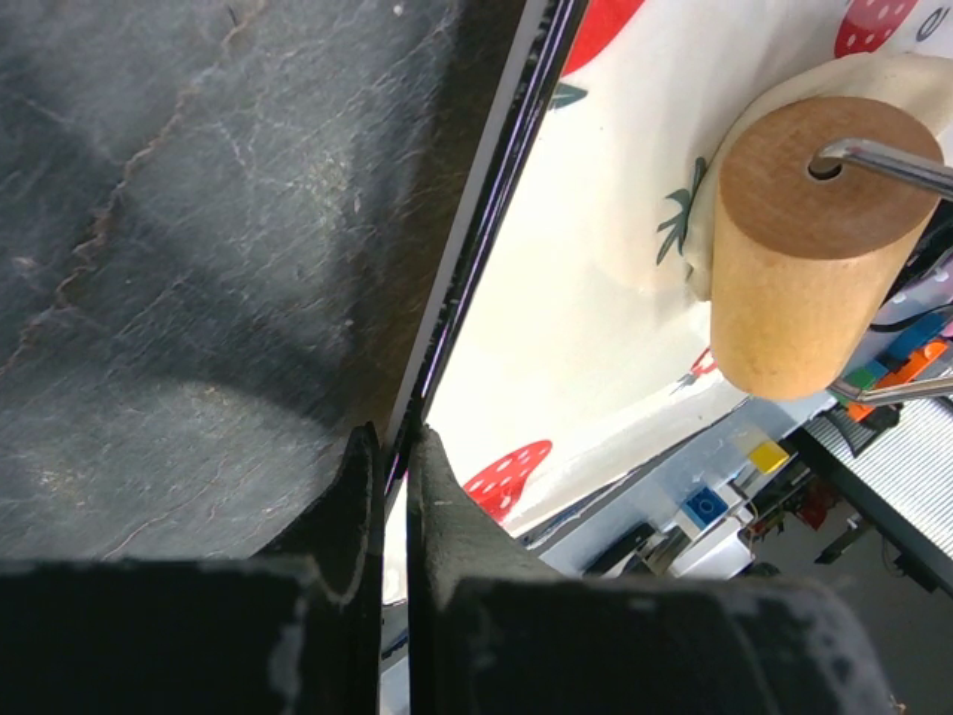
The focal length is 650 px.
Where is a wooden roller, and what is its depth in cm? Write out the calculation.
Pixel: (815, 237)
Edge pixels: (717, 190), (888, 288)
Span in pixels = √((888 - 717)² + (288 - 190)²) = 197 px
True span ≈ 4.4 cm
Depth = focal length × true span / span in pixels = 650 × 4.4 / 197 = 14.5 cm
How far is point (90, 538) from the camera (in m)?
0.12
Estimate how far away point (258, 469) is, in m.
0.14
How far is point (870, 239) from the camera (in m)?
0.13
